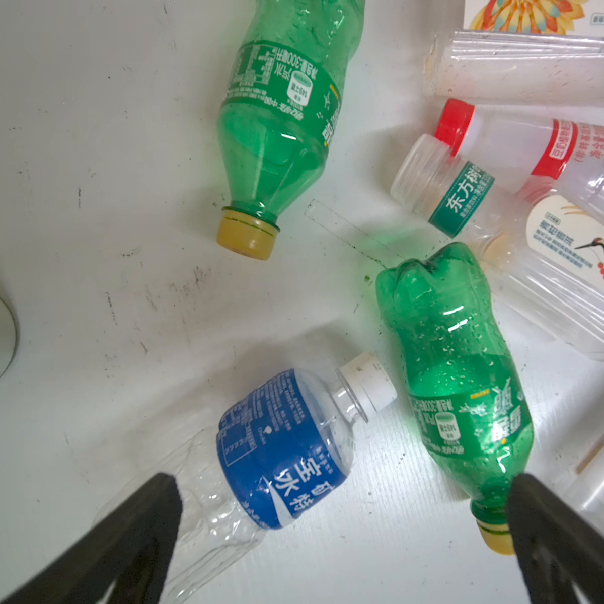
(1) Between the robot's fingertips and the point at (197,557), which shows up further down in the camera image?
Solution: the point at (197,557)
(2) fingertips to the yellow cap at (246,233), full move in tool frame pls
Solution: 49 millimetres left, then 38 millimetres up, then 113 millimetres forward
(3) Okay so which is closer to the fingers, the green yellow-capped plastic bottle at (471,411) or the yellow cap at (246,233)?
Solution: the green yellow-capped plastic bottle
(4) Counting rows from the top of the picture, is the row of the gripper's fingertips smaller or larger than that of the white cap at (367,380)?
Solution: larger
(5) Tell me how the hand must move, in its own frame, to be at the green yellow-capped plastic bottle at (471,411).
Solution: 65 millimetres right, then 33 millimetres down, then 65 millimetres forward
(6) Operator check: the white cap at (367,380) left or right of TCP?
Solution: right
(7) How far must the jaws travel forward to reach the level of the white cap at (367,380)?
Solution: approx. 81 millimetres
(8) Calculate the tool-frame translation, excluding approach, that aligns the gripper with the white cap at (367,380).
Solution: 14 millimetres right, then 27 millimetres down
